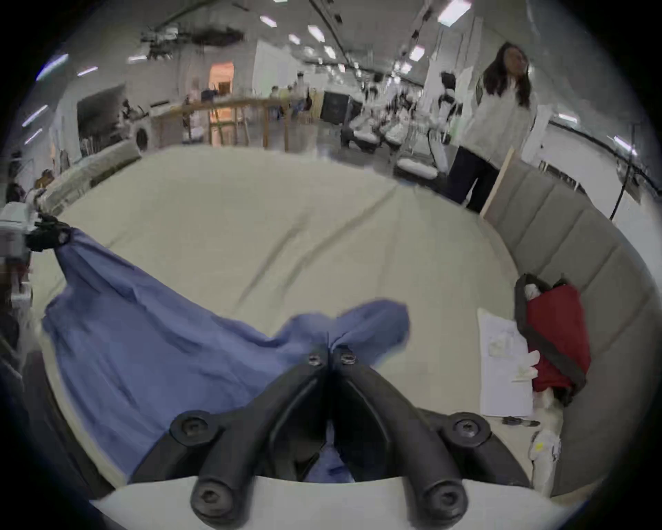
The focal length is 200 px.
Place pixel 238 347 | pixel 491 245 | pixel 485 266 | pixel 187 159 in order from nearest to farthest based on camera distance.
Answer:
pixel 238 347 < pixel 485 266 < pixel 491 245 < pixel 187 159

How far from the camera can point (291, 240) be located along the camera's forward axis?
36.0 cm

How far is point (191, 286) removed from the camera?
9.77 inches

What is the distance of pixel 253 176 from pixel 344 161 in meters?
2.37

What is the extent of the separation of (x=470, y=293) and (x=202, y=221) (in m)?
0.59

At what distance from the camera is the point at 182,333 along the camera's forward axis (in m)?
0.16

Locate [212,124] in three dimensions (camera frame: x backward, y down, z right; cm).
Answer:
(-214.3, -217.3, -183.1)

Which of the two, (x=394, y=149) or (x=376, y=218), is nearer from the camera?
(x=376, y=218)

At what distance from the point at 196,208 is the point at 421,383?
22.13 inches

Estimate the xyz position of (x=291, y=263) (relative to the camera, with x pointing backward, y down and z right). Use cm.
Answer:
(-31.9, -0.2, -6.5)

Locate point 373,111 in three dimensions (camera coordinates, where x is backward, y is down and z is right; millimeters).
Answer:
(-2653, -2644, 738)

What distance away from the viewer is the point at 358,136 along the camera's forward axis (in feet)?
9.42

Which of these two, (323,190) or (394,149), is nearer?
(323,190)

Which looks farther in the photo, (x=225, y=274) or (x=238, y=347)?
(x=225, y=274)

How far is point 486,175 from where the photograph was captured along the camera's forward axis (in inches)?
33.13

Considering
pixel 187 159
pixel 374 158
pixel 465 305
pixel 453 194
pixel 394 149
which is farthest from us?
pixel 394 149

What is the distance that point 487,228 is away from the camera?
61.2 cm

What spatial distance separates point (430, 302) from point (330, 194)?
39.2 cm

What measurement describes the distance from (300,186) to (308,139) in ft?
12.39

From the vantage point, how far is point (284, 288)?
28.1 centimetres

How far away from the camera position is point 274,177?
0.58 meters

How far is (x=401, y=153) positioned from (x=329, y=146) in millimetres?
1714

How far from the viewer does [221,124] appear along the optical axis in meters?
2.15
